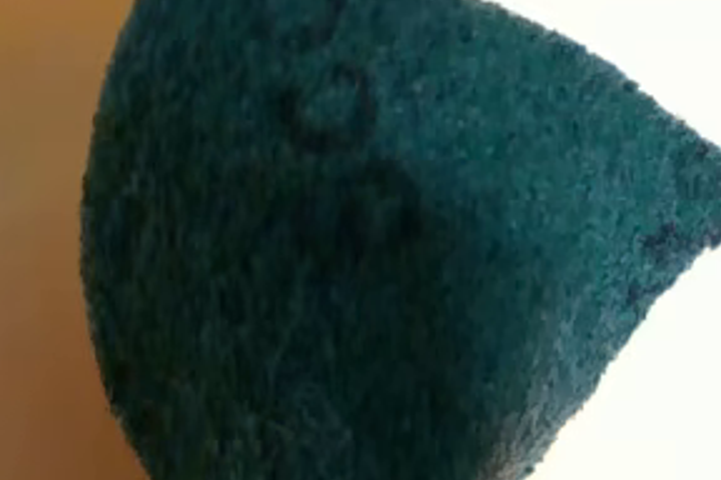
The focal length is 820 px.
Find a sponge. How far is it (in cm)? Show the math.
Position in the image: (401, 206)
Endpoints: (89, 183), (538, 460)
Apparent size = √((538 − 89)² + (460 − 183)²) = 528 px
Real size ≈ 5.5 cm
Depth = focal length × real size ÷ apparent size = 820 × 5.5 ÷ 528 = 8.5 cm
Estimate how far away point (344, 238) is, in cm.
8.1
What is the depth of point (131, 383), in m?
0.086
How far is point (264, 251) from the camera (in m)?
0.082
